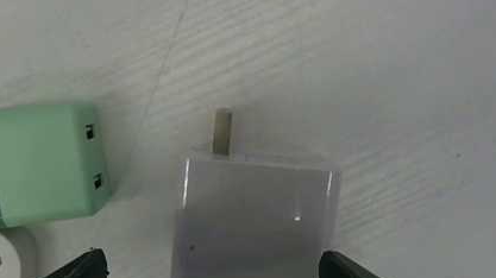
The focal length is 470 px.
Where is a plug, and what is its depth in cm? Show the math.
Position in the image: (31, 163)
Edges: (9, 107), (26, 223)
Apparent size = √((26 − 9)² + (223 − 107)²) = 117 px
Real size ≈ 3.9 cm
Depth = focal length × real size ÷ apparent size = 470 × 3.9 ÷ 117 = 15.7 cm
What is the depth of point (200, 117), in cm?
17.5
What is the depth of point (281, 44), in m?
0.17
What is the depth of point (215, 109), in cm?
17.4
